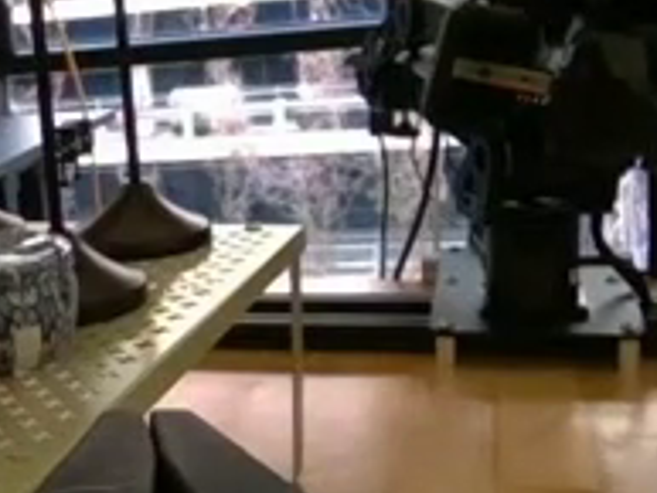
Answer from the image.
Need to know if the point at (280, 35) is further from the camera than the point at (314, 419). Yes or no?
Yes

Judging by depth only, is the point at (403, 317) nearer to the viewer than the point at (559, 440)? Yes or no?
No

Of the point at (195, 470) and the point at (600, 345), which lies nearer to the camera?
The point at (195, 470)

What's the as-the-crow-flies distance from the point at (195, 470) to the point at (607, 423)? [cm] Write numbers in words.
Fifty-nine centimetres

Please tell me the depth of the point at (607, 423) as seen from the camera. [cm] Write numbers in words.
Sixty-five centimetres

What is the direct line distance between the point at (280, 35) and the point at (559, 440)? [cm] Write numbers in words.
Two hundred sixty-eight centimetres

